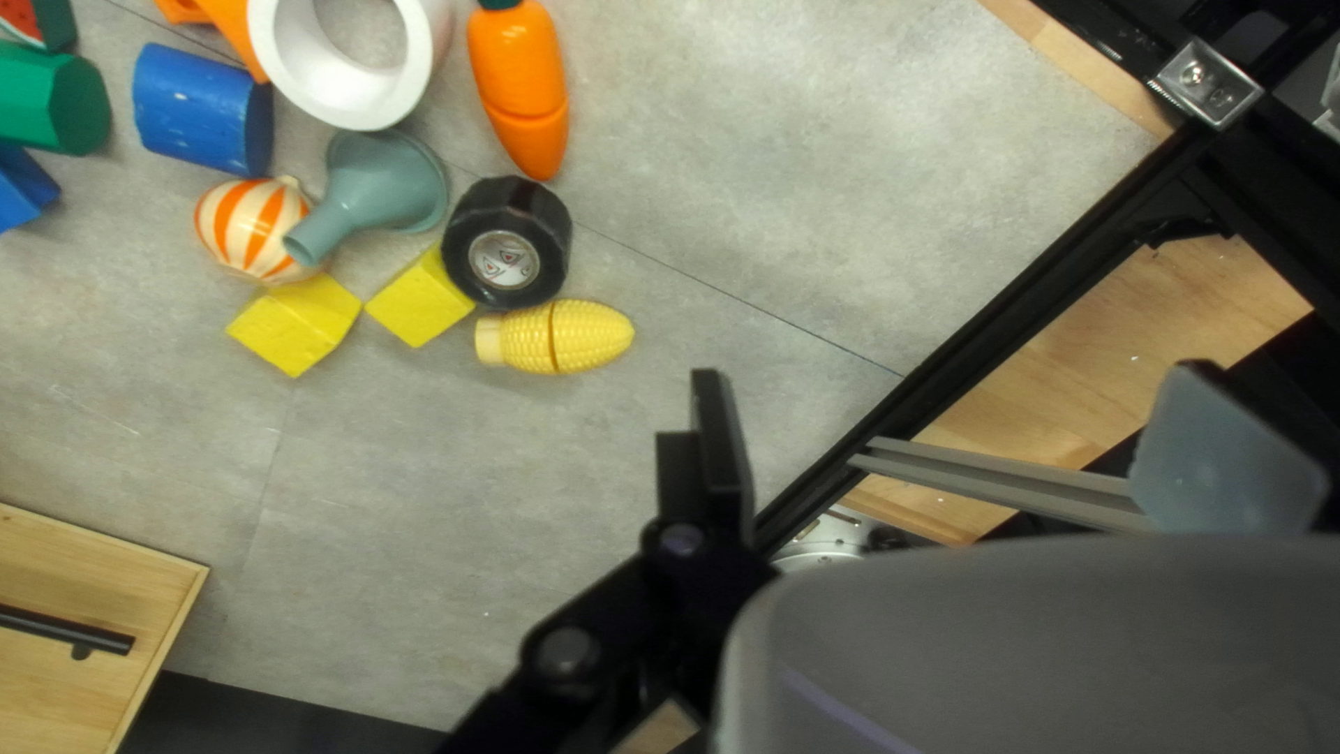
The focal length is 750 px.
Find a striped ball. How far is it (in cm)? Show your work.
Location: (248, 210)
Edge pixels: (246, 180), (262, 283)
Size in the image = √((262 - 246)² + (283 - 180)²) = 104 px
Physical size ≈ 4.3 cm
Depth = focal length · physical size / size in the image = 750 · 4.3 / 104 = 31.0 cm
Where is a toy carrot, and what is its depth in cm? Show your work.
Location: (514, 40)
Edge pixels: (480, 97), (563, 79)
Size in the image = √((563 - 480)² + (97 - 79)²) = 85 px
Physical size ≈ 3.2 cm
Depth = focal length · physical size / size in the image = 750 · 3.2 / 85 = 28.2 cm
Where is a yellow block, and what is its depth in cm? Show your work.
Location: (290, 325)
Edge pixels: (264, 357), (331, 277)
Size in the image = √((331 - 264)² + (357 - 277)²) = 104 px
Physical size ≈ 5.3 cm
Depth = focal length · physical size / size in the image = 750 · 5.3 / 104 = 38.2 cm
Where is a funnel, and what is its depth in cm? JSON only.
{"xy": [384, 168], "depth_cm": 31.9}
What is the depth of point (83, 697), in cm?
47.7
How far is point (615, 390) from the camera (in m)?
0.431
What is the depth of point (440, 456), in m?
0.474
